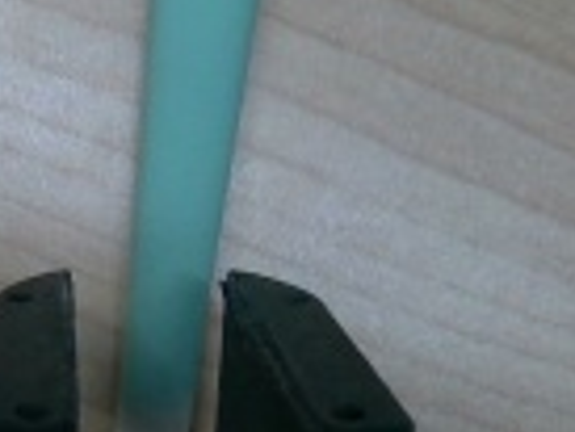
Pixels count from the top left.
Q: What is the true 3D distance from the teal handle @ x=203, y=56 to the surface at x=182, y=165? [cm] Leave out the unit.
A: 1.4
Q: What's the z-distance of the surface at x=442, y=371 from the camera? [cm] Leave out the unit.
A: 12.9
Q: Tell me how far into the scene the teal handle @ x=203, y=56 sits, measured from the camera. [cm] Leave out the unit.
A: 11.8
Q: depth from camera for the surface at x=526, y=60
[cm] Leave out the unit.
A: 13.4
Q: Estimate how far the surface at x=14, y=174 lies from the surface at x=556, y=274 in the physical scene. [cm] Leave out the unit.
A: 7.3
